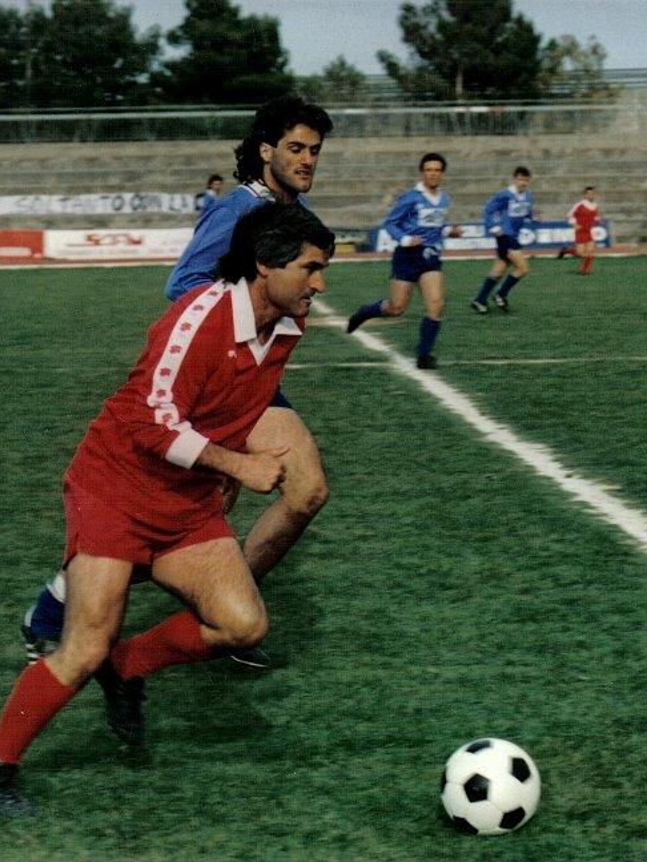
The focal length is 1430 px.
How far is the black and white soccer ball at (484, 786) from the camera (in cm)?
375.8
